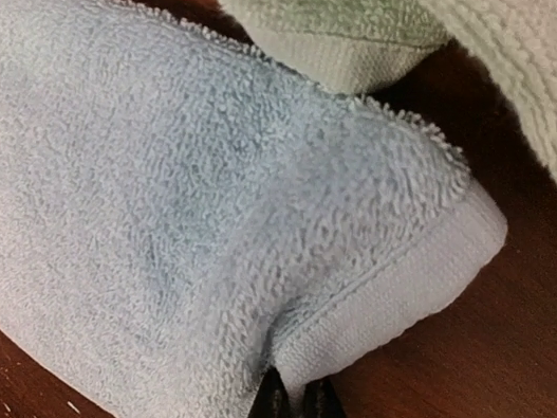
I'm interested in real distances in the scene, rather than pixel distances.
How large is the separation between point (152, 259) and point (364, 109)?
71 mm

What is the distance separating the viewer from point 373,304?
0.084m

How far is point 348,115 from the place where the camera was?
75 millimetres

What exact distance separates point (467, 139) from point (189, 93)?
0.228 ft

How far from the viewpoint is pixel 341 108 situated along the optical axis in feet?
0.248

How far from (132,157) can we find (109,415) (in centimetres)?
13.6

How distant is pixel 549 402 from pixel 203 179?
146 mm

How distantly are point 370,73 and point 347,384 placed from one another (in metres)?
0.094

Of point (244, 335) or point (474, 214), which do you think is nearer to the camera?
point (474, 214)

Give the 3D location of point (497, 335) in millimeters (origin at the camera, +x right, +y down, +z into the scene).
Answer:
(67, 40, 91)

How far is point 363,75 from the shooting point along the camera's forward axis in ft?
0.218

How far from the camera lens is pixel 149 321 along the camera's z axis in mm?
107

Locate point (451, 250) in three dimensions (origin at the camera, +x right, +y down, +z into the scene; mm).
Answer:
(40, 10, 77)

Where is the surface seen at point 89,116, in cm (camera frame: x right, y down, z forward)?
(-5.5, -2.6, 9.2)

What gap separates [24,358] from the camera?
150mm

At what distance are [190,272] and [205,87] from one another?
4.9cm

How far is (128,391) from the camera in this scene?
4.80 inches

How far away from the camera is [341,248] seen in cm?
8.1

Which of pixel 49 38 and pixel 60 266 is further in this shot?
pixel 60 266

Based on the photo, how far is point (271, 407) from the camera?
7.3cm

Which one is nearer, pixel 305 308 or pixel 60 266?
pixel 305 308
